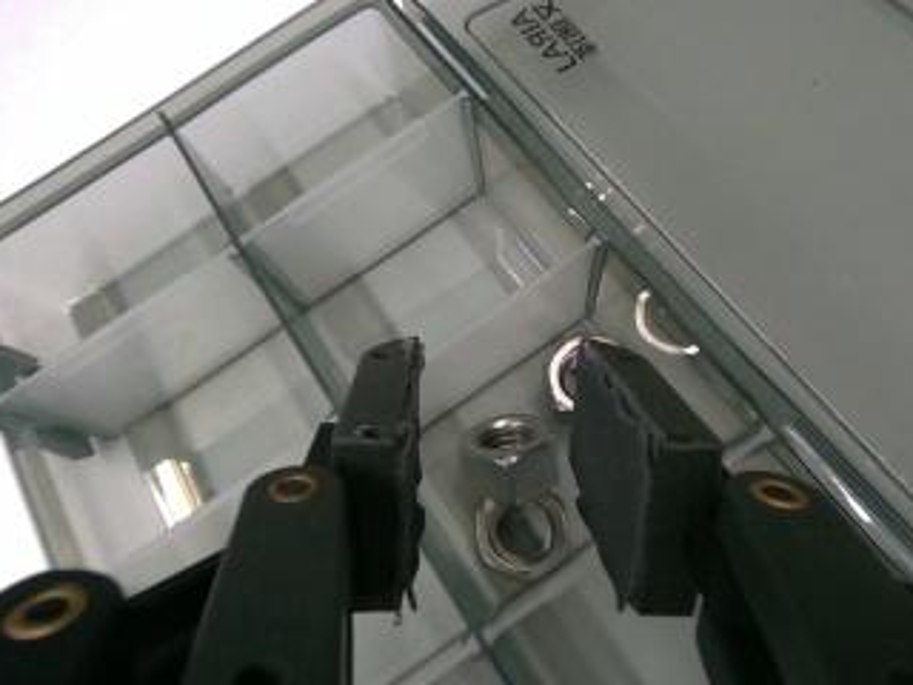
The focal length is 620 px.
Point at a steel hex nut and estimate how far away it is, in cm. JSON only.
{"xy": [506, 440], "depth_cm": 13.6}
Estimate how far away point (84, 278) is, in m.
0.184
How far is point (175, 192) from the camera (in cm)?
17.5
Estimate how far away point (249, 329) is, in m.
0.168
